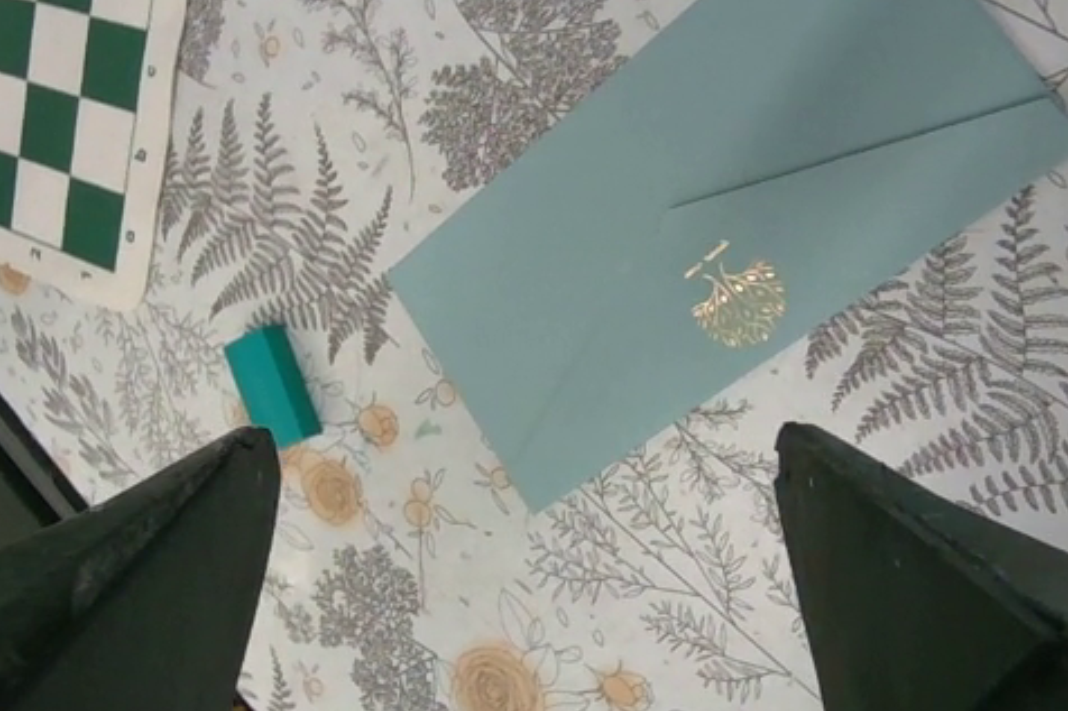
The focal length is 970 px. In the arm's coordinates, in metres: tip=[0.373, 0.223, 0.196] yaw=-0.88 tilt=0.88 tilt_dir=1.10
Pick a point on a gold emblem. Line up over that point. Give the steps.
Gold emblem: at (741, 310)
Going straight down, the gripper lands at: (781, 335)
Offset right in the picture: about -0.013 m
Offset up in the picture: about 0.008 m
Picture right, in the arm's axes = (cos(yaw), sin(yaw)) = (cos(-0.88), sin(-0.88)) = (0.637, -0.771)
Picture up, in the arm's axes = (-sin(yaw), cos(yaw)) = (0.771, 0.637)
Move = offset right * picture right + offset up * picture up = -0.013 * (0.637, -0.771) + 0.008 * (0.771, 0.637) = (-0.002, 0.015) m
Goal = tip + move = (0.373, 0.223) + (-0.002, 0.015) = (0.371, 0.238) m
Length of the move = sqrt((-0.002)^2 + 0.015^2) = 0.015 m
Lined up before moving (within 0.02 m)? 0.015 < 0.02, so yes
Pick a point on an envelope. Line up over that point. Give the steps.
Envelope: at (826, 119)
Going straight down, the gripper lands at: (781, 335)
Offset right in the picture: about 0.013 m
Offset up in the picture: about 0.069 m
Picture right, in the arm's axes = (cos(yaw), sin(yaw)) = (cos(-0.88), sin(-0.88)) = (0.637, -0.771)
Picture up, in the arm's axes = (-sin(yaw), cos(yaw)) = (0.771, 0.637)
Move = offset right * picture right + offset up * picture up = 0.013 * (0.637, -0.771) + 0.069 * (0.771, 0.637) = (0.061, 0.034) m
Goal = tip + move = (0.373, 0.223) + (0.061, 0.034) = (0.434, 0.257) m
Length of the move = sqrt(0.061^2 + 0.034^2) = 0.070 m
Lined up before moving (within 0.02 m)? 0.070 >= 0.02, so no
